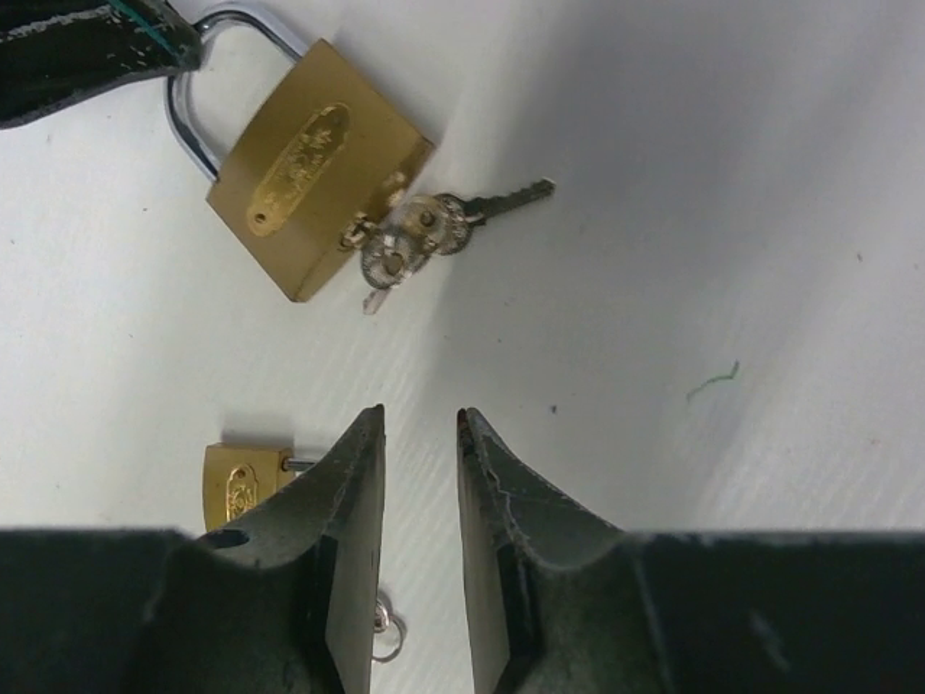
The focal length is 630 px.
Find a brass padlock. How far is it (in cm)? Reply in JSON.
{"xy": [320, 166], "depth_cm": 19.2}
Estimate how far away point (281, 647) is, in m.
0.055
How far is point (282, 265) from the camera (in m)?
0.203
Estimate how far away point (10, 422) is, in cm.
26.7
